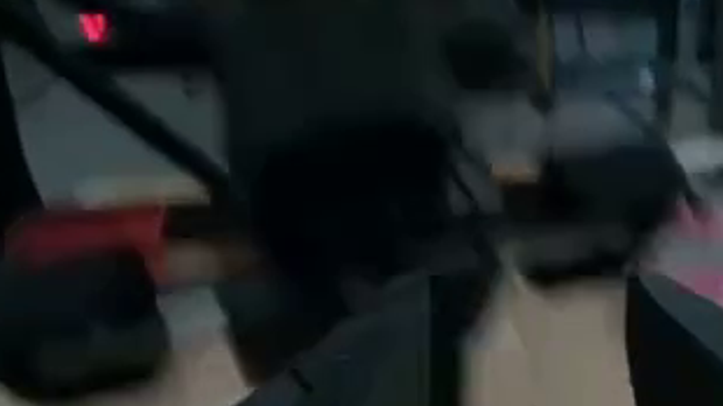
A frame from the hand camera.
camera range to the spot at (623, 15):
313.6 centimeters
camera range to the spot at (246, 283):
19.4 centimeters
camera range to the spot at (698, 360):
7.8 centimeters
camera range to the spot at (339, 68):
17.0 centimeters
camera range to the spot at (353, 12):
17.2 centimeters
